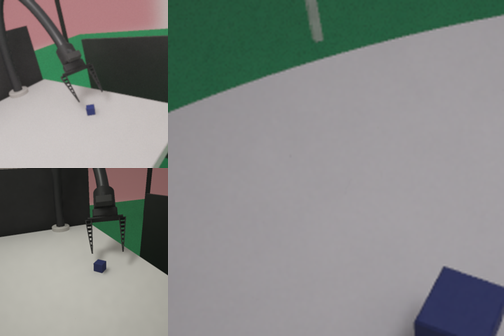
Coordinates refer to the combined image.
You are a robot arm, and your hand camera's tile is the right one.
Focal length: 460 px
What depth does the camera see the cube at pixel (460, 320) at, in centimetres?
Somewhere near 14.9 cm.
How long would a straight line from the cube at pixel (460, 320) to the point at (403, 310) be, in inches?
Roughly 1.6 in.
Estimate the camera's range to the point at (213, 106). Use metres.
I'd estimate 0.339 m.
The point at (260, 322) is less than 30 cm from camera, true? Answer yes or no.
yes
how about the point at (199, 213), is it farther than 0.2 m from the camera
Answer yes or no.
yes
